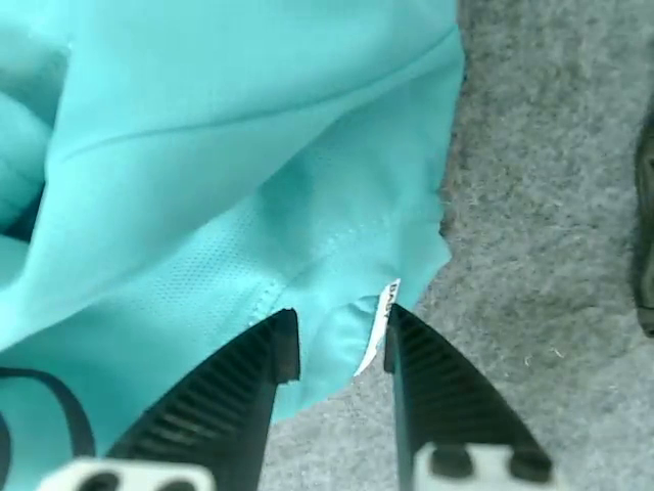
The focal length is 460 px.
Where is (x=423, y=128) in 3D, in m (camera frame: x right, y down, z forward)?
(0.026, -0.031, 0.120)

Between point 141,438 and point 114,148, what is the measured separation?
0.168 ft

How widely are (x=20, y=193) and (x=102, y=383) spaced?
0.183 feet

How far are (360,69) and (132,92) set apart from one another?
0.04 m

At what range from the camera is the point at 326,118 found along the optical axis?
0.288 feet

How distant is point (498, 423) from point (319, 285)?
60 millimetres

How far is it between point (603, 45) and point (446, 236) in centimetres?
7.2

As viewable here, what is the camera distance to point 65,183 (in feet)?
0.24

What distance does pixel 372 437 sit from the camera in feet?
0.68

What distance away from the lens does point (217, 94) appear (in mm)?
76

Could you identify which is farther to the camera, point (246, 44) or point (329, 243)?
point (329, 243)

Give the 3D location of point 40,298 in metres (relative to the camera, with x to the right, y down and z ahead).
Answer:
(-0.047, 0.008, 0.077)

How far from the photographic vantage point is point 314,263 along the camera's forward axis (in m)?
0.13

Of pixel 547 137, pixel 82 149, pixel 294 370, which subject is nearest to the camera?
pixel 82 149

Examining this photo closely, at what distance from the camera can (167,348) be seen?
0.13m

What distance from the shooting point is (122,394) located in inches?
4.93

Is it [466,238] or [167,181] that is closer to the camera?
[167,181]

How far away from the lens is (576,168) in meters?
0.15

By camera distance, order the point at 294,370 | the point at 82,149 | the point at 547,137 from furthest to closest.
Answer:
the point at 547,137 → the point at 294,370 → the point at 82,149

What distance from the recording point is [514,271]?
16.8 cm

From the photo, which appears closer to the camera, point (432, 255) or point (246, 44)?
point (246, 44)

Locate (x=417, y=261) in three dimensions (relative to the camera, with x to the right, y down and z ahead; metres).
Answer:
(0.027, 0.004, 0.136)

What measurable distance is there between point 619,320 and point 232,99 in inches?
6.93
